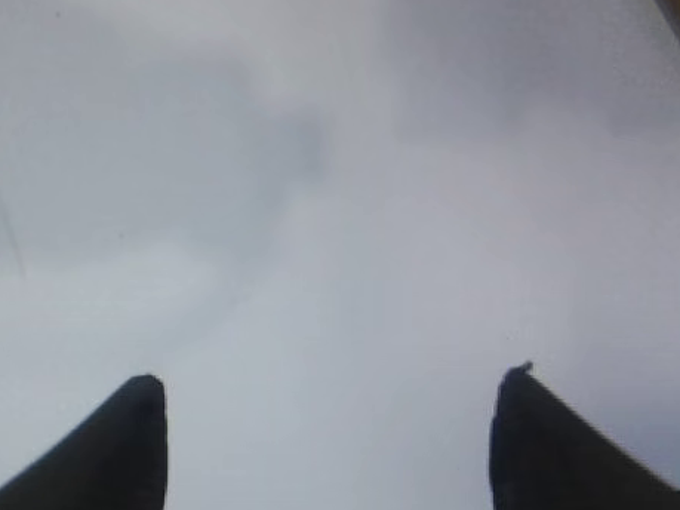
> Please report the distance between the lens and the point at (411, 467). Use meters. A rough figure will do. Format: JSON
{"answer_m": 0.24}
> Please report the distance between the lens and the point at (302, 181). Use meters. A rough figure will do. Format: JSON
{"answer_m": 0.22}
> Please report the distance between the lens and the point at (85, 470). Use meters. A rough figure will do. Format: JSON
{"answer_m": 0.09}
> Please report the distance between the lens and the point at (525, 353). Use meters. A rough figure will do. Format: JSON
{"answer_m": 0.24}
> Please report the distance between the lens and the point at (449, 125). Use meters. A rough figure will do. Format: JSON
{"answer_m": 0.22}
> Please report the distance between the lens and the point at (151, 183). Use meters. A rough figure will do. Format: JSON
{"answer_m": 0.22}
